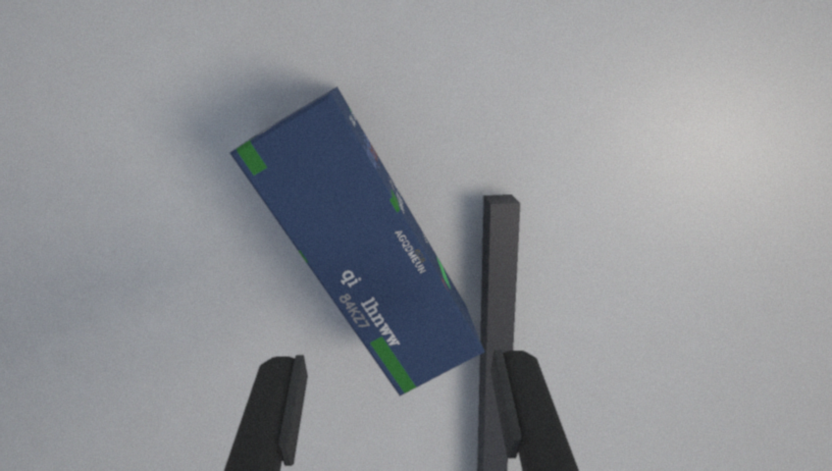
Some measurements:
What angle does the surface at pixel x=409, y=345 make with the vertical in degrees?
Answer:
90°
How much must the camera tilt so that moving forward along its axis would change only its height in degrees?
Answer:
20°
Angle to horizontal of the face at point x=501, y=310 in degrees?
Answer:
0°
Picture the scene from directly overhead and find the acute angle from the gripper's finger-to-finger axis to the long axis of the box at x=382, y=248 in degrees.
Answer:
61°
